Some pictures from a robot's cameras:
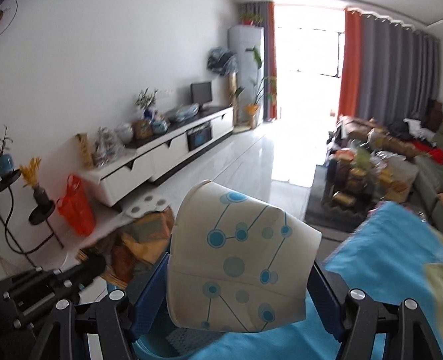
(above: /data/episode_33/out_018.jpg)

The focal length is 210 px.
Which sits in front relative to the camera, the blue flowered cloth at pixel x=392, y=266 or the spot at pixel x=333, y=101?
The blue flowered cloth at pixel x=392, y=266.

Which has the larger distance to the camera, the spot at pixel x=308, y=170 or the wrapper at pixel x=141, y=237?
The spot at pixel x=308, y=170.

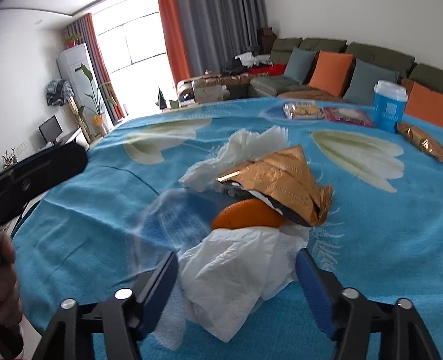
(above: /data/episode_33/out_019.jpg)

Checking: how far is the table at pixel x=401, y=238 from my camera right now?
Roughly 0.11 meters.

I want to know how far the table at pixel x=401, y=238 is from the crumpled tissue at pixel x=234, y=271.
Roughly 0.13 meters.

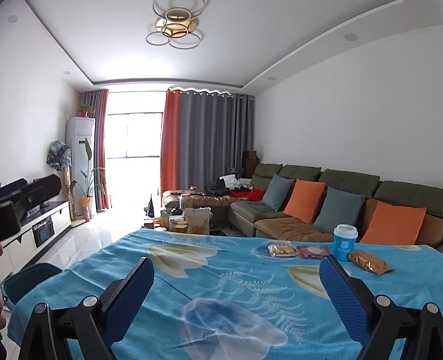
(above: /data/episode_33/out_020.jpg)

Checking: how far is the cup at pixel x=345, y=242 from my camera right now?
Roughly 0.38 meters.

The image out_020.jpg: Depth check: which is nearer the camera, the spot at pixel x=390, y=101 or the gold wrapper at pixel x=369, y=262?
The gold wrapper at pixel x=369, y=262.

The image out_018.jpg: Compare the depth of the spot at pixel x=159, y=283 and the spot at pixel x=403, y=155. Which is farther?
The spot at pixel x=403, y=155.

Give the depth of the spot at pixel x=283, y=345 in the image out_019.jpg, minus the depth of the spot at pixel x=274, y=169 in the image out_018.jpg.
-1.93 meters.

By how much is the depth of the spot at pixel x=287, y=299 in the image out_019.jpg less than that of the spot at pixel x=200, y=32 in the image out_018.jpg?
2.19 meters.

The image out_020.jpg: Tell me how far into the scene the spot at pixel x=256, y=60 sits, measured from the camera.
Roughly 2.64 meters.

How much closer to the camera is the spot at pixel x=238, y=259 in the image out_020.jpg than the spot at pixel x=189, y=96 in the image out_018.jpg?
2.07 meters.

